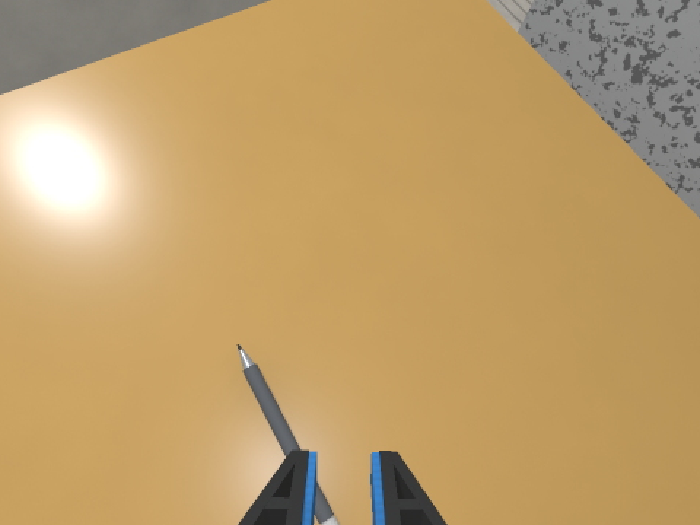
Comparing the spot at 444,231 and the pen at 280,429, the more distant object is the spot at 444,231.
The scene depth at the spot at 645,126 is 0.56 m.
The distance from the camera to the spot at 123,38 is 0.60 m.
Taking depth into account, the spot at 181,15 and the pen at 280,429 are 0.58 m apart.
The depth of the spot at 659,360 is 0.28 m.
The real-world distance between the spot at 444,231 and the spot at 645,126 is approximately 0.40 m.
Comparing how far the spot at 181,15 and the spot at 562,327 are from the camera, the nearer is the spot at 562,327.
